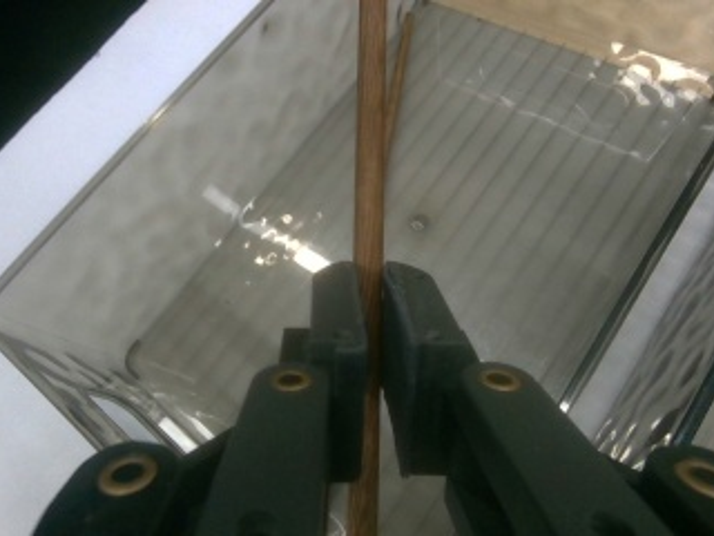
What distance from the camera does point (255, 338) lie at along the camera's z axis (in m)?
0.21

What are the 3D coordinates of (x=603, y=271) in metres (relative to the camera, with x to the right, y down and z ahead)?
(0.096, 0.001, 0.196)

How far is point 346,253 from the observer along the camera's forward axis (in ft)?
0.70

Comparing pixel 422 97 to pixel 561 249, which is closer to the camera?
pixel 561 249

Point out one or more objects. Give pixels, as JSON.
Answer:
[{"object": "brown chopstick", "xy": [367, 168]}]

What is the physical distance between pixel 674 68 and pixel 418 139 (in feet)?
0.38

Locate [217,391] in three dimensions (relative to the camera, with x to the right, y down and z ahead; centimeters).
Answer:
(-5.9, 5.2, 20.0)

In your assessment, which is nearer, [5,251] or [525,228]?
[525,228]

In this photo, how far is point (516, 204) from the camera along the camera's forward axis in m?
0.21

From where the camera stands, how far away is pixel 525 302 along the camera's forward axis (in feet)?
0.64

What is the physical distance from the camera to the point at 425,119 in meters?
0.24

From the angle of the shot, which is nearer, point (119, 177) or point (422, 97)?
point (119, 177)

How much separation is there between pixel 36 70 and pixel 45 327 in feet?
0.72

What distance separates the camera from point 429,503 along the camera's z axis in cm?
17.3

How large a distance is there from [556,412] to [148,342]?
192 millimetres

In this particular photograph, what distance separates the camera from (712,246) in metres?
0.19

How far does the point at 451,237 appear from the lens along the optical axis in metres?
0.21

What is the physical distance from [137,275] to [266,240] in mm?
59
